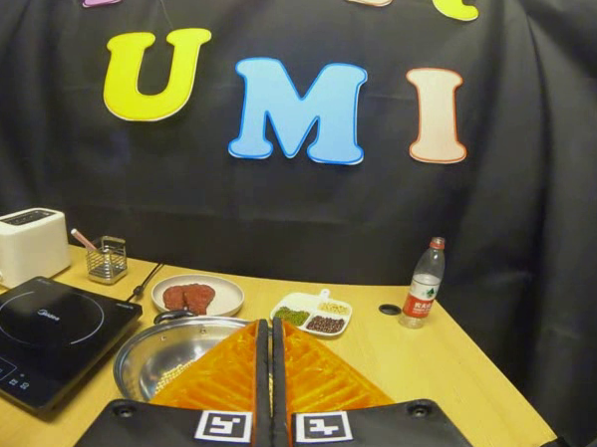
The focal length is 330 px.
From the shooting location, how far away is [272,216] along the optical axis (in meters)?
0.860

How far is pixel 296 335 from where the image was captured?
13.4 centimetres

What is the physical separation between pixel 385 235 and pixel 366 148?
27.4 cm

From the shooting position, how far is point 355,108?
797 millimetres

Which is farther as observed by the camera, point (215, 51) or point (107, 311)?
point (215, 51)

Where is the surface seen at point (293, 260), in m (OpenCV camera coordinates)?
(-0.013, 0.117, 0.884)

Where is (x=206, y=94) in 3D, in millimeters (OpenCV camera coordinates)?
(-250, -402, 787)

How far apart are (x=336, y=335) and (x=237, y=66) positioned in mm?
798

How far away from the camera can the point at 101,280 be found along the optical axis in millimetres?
645

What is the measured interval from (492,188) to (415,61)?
477 mm

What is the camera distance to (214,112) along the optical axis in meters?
0.799

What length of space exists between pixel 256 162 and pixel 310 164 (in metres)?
0.144

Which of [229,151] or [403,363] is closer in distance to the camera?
[403,363]

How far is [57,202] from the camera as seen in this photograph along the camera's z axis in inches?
31.89

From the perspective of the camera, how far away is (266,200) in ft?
2.792

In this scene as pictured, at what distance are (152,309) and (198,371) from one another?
59.0 cm

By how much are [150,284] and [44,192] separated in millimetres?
542

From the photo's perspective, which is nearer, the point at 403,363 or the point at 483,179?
the point at 403,363

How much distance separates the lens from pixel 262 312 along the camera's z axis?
0.679 m

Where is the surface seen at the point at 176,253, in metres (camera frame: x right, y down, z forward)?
(-0.349, 0.105, 0.878)

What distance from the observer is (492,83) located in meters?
0.759
